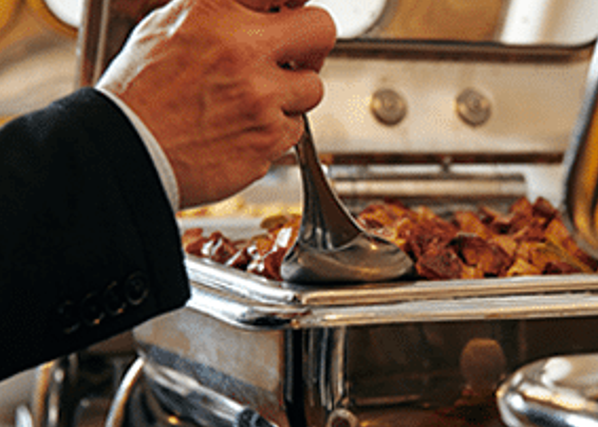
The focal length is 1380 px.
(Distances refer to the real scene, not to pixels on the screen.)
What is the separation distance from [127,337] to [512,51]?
0.65 m

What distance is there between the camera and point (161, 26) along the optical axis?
0.94 meters

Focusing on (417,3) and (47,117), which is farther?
(417,3)

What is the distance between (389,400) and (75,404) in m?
0.68

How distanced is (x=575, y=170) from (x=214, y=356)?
17.3 inches

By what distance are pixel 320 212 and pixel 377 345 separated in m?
0.12

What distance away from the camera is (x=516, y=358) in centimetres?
95

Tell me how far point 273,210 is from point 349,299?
0.84 metres

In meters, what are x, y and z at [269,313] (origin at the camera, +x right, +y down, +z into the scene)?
(-0.02, 0.07, 0.92)

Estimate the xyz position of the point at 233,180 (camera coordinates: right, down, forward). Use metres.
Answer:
(-0.04, -0.02, 0.91)

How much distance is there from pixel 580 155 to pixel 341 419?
303mm

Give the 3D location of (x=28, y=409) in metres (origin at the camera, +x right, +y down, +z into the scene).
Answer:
(-0.41, 0.29, 2.09)

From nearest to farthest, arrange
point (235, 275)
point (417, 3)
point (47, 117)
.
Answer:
point (47, 117)
point (235, 275)
point (417, 3)

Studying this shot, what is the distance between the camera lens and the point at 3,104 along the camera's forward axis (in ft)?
7.70

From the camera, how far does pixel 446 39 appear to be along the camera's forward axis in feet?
5.89

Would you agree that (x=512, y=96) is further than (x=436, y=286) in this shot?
Yes

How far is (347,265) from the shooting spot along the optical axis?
3.17 ft

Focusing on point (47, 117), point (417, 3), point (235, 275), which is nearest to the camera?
point (47, 117)

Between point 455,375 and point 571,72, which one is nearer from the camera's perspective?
point 455,375

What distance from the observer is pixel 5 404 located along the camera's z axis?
7.20ft

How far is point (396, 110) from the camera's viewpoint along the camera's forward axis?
1722 millimetres

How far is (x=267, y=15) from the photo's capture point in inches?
37.6

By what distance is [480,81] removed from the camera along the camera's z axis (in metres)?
1.80
